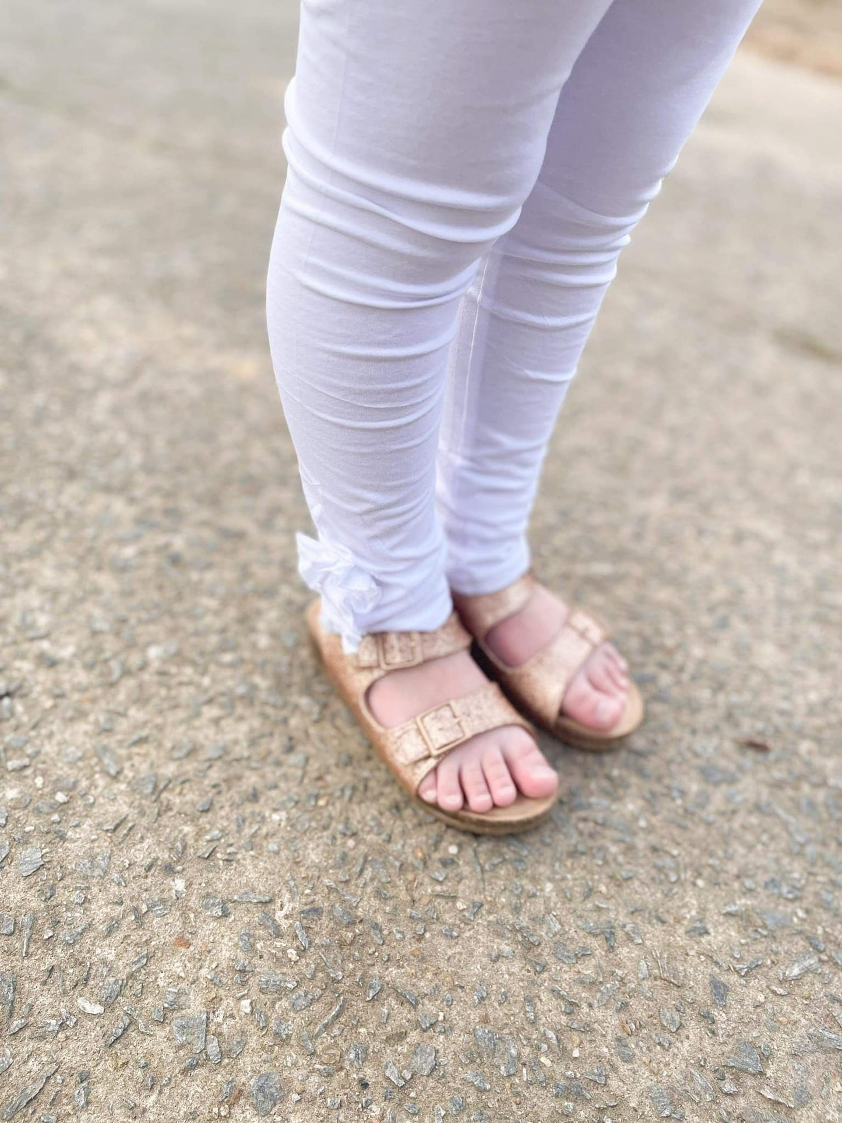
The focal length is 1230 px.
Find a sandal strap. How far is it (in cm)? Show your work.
Pixel: (446, 730)
Endpoints: (391, 759), (506, 700)
Apparent span = sqrt((506 - 391)**2 + (759 - 700)**2) = 129 px
True span ~ 6.5 cm
Depth = focal length * true span / apparent span = 1230 * 6.5 / 129 = 62.0 cm
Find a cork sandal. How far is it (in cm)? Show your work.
Pixel: (429, 724)
Endpoints: (317, 601), (528, 828)
Apparent span = sqrt((528 - 317)**2 + (828 - 601)**2) = 310 px
True span ~ 15.7 cm
Depth = focal length * true span / apparent span = 1230 * 15.7 / 310 = 62.3 cm
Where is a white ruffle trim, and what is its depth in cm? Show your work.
Pixel: (337, 587)
Endpoints: (306, 535), (362, 637)
Apparent span = sqrt((362 - 306)**2 + (637 - 535)**2) = 116 px
True span ~ 5.6 cm
Depth = focal length * true span / apparent span = 1230 * 5.6 / 116 = 59.4 cm
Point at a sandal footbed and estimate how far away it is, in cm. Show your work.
Pixel: (455, 819)
Endpoints: (305, 619), (518, 832)
Apparent span = sqrt((518 - 305)**2 + (832 - 619)**2) = 301 px
True span ~ 14.9 cm
Depth = focal length * true span / apparent span = 1230 * 14.9 / 301 = 60.9 cm
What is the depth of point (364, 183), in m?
0.472
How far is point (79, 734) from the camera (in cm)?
62.5
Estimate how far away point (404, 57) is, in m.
0.447
